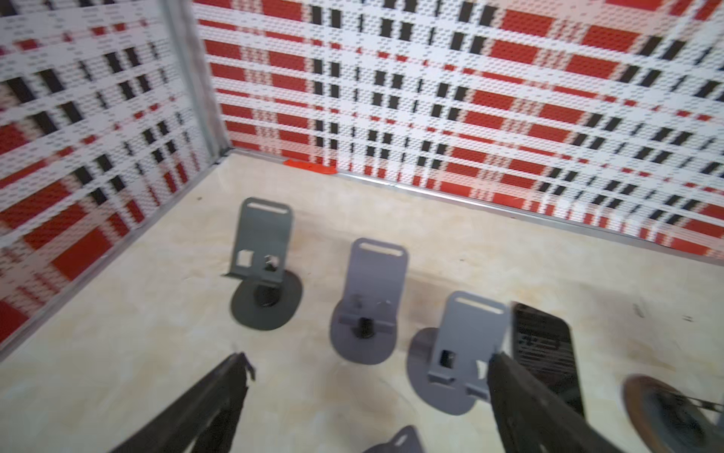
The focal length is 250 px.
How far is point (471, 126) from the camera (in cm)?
47.2
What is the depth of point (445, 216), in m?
0.472
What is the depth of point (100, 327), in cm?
27.9
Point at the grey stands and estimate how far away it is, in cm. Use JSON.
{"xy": [376, 282], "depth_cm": 25.6}
